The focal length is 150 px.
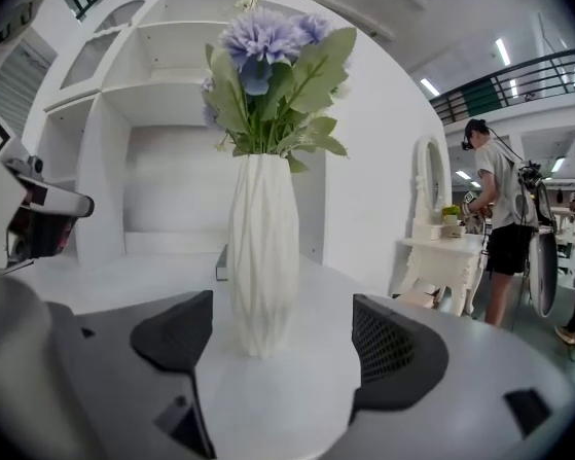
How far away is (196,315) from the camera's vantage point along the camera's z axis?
0.063 m

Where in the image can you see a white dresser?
(437, 256)

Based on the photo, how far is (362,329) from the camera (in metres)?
0.066

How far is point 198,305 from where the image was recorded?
0.064 metres

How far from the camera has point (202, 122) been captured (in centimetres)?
39.6

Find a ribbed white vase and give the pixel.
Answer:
(260, 262)

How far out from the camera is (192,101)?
0.953 feet

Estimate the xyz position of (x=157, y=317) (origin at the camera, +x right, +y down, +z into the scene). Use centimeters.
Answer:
(-4.5, 3.1, 4.1)

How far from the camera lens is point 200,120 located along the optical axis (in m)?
0.384

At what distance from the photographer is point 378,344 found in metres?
0.054

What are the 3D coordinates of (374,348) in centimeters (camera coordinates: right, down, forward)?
(3.9, 5.4, 5.6)

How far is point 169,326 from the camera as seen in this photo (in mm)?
42
